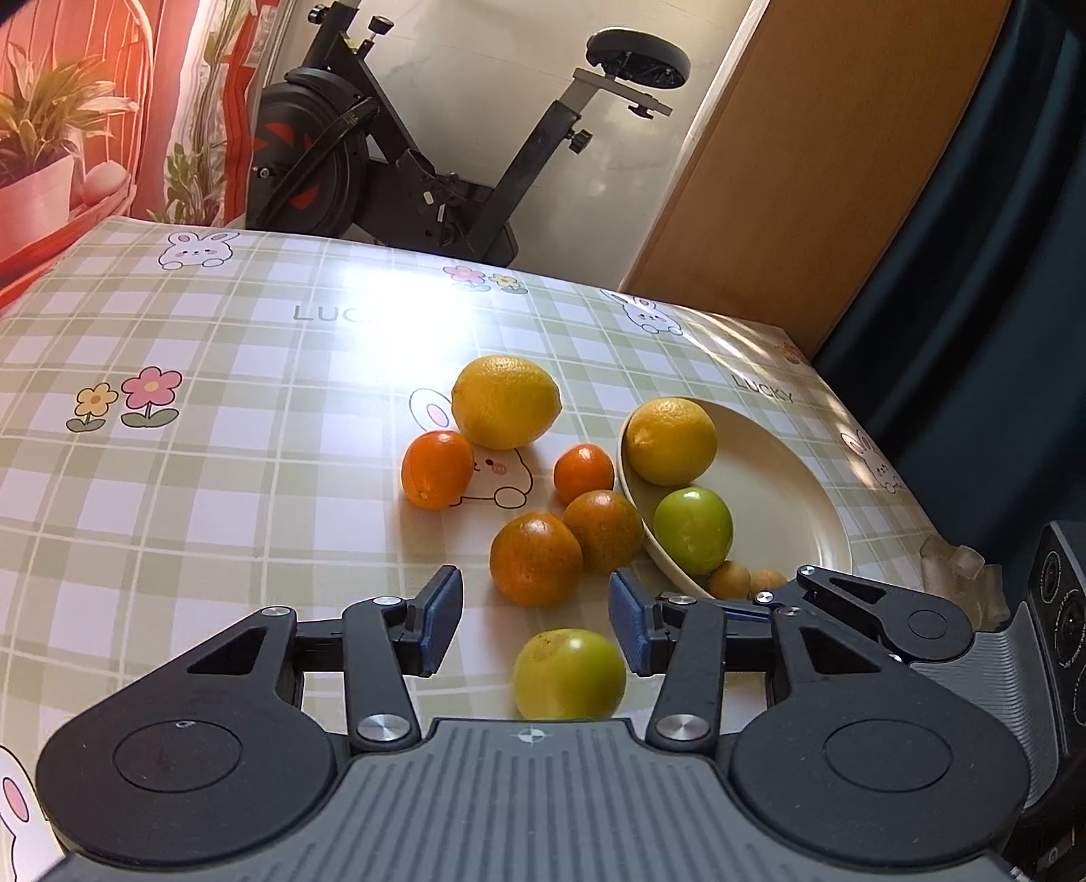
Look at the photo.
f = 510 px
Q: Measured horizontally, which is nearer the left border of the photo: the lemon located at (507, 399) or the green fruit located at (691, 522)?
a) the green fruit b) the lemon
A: b)
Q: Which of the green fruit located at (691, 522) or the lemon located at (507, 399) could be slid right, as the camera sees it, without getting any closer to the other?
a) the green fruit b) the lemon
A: a)
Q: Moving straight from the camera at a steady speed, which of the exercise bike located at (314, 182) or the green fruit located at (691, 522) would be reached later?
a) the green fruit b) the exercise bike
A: b)
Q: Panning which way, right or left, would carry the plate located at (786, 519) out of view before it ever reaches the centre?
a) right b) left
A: b)
